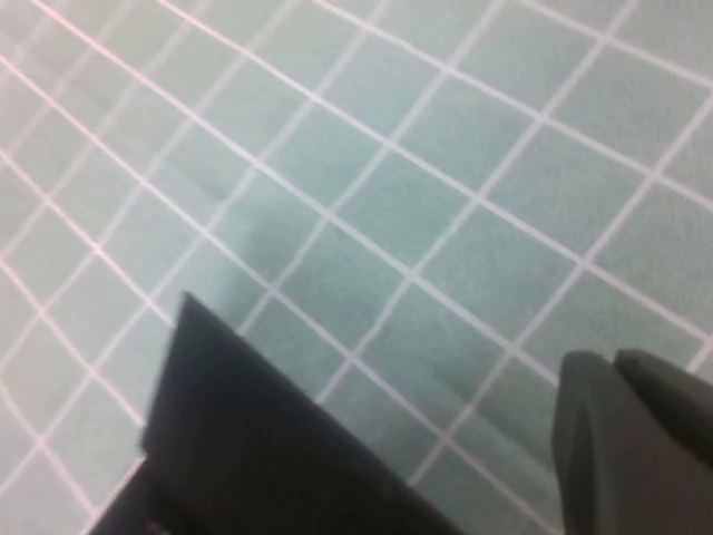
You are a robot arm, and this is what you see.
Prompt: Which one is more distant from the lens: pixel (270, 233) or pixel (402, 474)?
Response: pixel (270, 233)

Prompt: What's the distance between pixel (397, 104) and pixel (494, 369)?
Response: around 14.5 centimeters

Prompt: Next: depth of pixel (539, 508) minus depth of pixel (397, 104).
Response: around -9.1 centimeters

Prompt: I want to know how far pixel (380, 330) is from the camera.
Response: around 29.5 centimeters

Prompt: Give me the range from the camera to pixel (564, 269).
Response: around 27.5 centimeters

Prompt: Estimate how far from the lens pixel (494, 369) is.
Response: around 27.0 centimeters

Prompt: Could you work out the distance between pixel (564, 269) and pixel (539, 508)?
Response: around 9.3 centimeters

